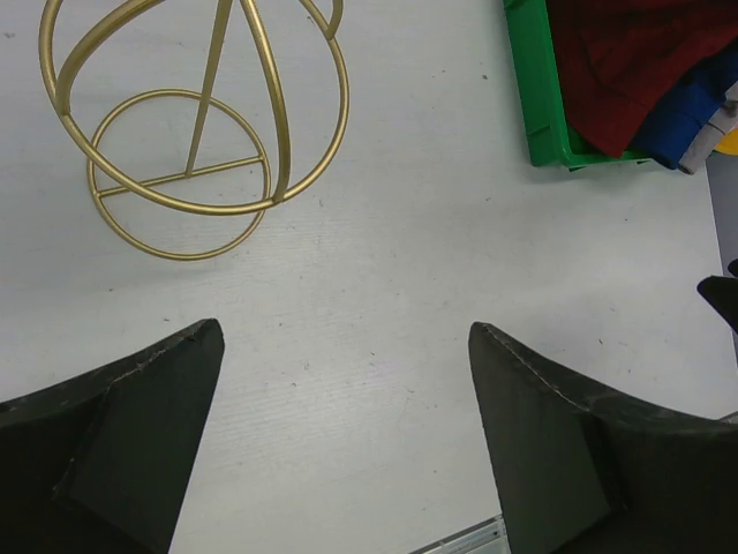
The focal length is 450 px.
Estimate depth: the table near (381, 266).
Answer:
The table near (381, 266) sits about 45 centimeters away.
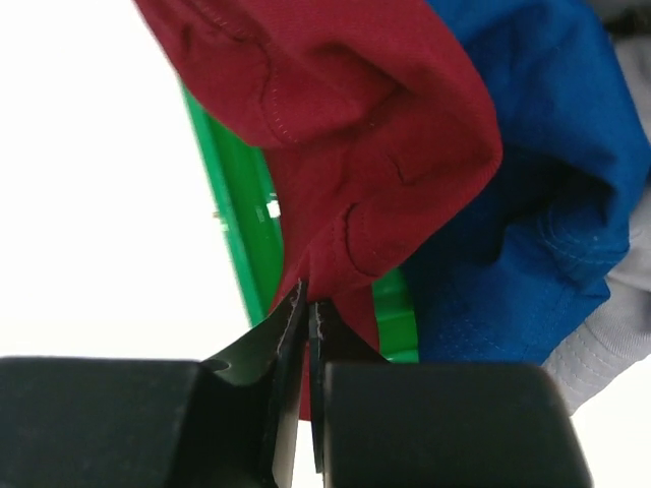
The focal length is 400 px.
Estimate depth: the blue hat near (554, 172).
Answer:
The blue hat near (554, 172) sits about 15 centimeters away.
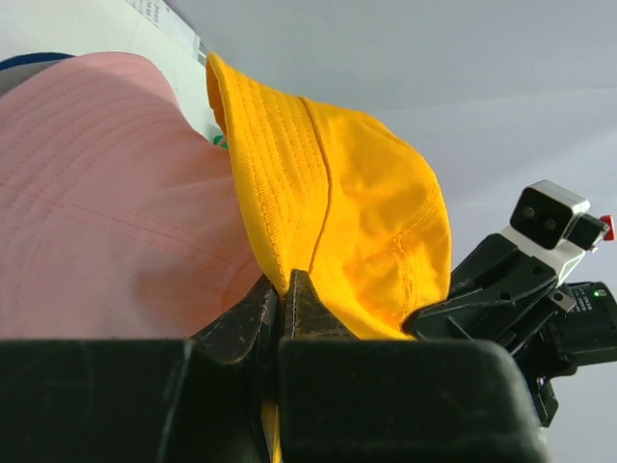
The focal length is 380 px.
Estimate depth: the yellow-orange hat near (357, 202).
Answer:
The yellow-orange hat near (357, 202) sits about 19 centimeters away.
